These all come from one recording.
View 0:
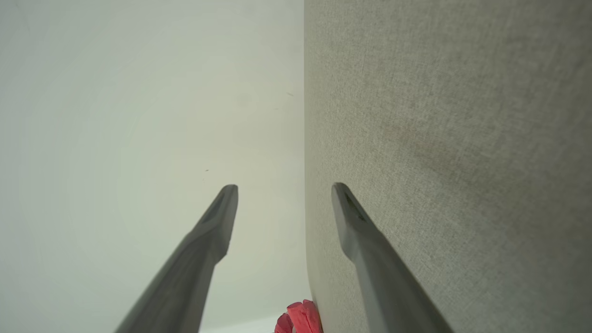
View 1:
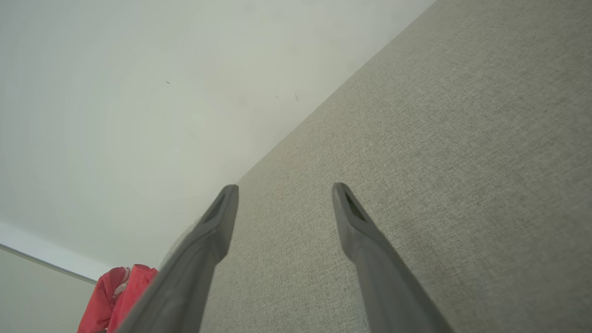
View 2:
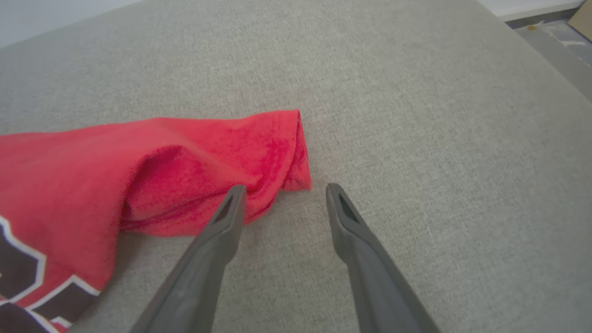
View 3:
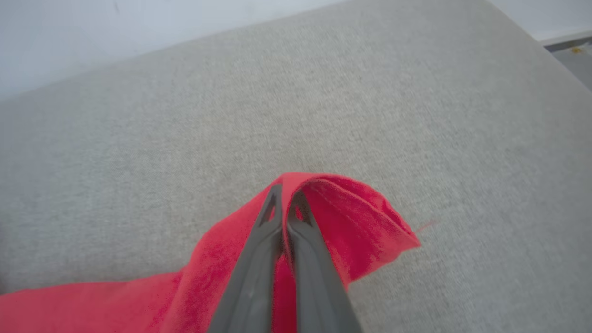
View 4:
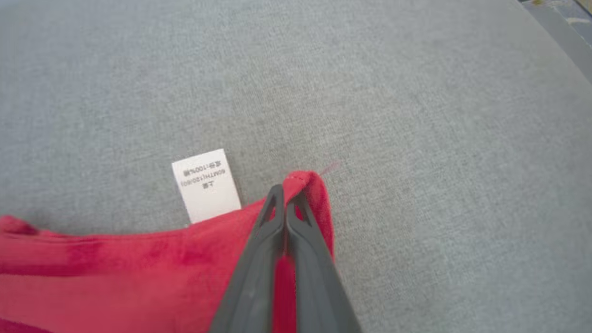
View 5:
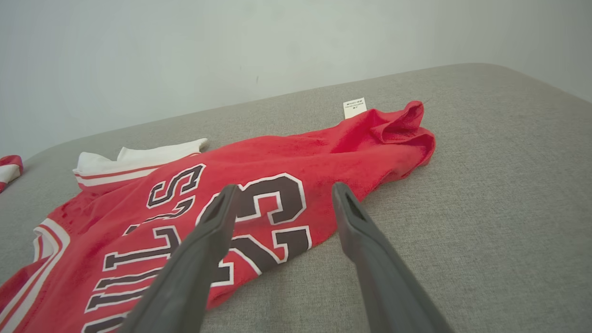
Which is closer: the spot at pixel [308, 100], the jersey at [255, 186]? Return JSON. {"answer": "jersey at [255, 186]"}
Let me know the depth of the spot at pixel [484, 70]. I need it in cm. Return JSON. {"answer_cm": 39.2}
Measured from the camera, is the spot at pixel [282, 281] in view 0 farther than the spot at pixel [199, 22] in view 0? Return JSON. {"answer": true}
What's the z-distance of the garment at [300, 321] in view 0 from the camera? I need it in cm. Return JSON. {"answer_cm": 49.5}
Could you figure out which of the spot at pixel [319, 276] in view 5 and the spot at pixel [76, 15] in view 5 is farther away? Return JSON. {"answer": "spot at pixel [76, 15] in view 5"}
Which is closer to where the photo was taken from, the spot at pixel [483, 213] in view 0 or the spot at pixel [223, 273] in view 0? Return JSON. {"answer": "spot at pixel [483, 213] in view 0"}
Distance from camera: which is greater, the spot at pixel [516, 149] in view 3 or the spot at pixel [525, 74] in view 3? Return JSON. {"answer": "spot at pixel [525, 74] in view 3"}
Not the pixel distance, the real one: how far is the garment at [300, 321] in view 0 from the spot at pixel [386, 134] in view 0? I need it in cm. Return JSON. {"answer_cm": 50.4}
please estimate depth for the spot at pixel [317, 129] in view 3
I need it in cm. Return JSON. {"answer_cm": 18.3}
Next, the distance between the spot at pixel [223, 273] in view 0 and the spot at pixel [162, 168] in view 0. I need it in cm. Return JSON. {"answer_cm": 55.1}
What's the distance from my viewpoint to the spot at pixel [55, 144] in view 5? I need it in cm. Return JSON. {"answer_cm": 74.7}
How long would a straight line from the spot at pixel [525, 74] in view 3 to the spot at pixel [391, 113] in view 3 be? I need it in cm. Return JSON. {"answer_cm": 14.1}
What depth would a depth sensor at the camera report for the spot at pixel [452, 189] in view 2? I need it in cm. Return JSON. {"answer_cm": 14.4}
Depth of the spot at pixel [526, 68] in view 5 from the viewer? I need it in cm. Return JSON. {"answer_cm": 57.8}
